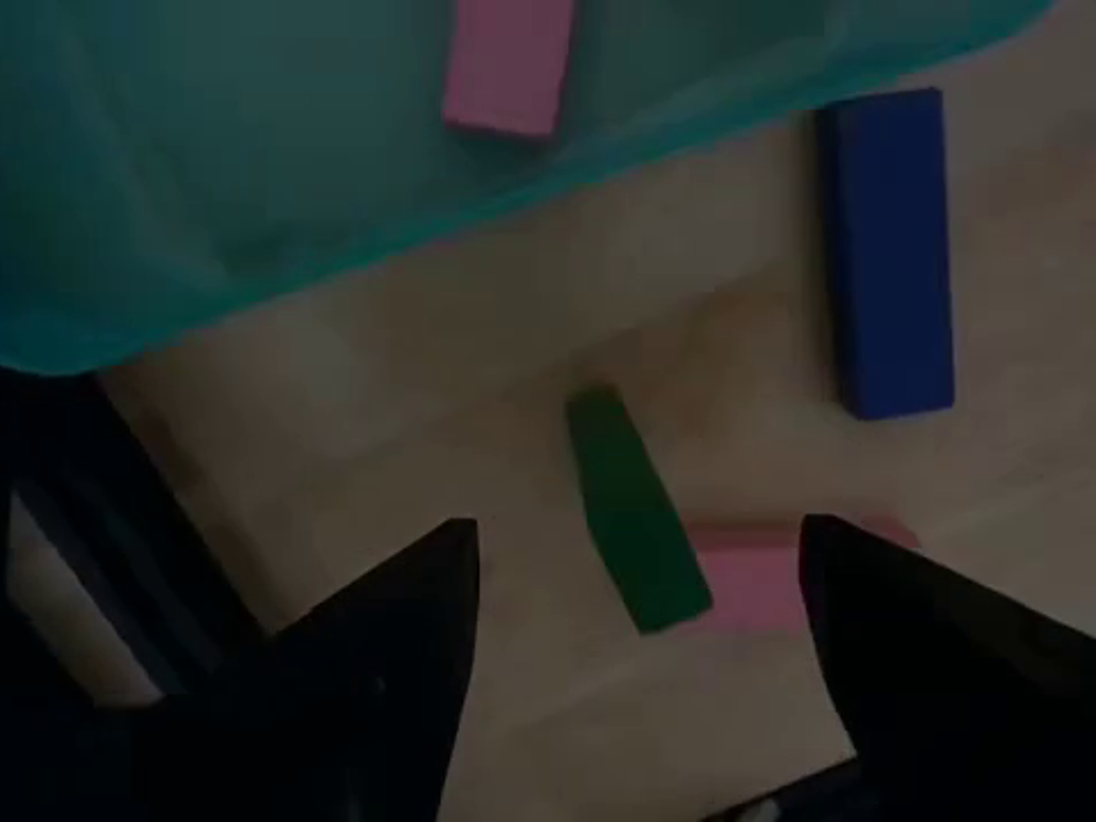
### Suppose a robot labels objects in order along a horizontal pass, and the blue block located at (x=880, y=133) gets a later label than the pink block located at (x=494, y=83). Did it start at the right or left? Answer in JSON.
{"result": "left"}

### Starting a slow upward pan at the bottom of the picture, which would a viewer see before the other: the pink block located at (x=494, y=83) or the green block located at (x=638, y=528)? Answer in JSON.
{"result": "the green block"}

### To keep the blue block located at (x=880, y=133) in view, which half of the photo should you cover, the right or left? Answer in JSON.
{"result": "left"}

### If you rotated this photo by 180 degrees, would the pink block located at (x=494, y=83) be the lower of the two, compared with the green block located at (x=638, y=528)? Answer in JSON.
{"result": "yes"}

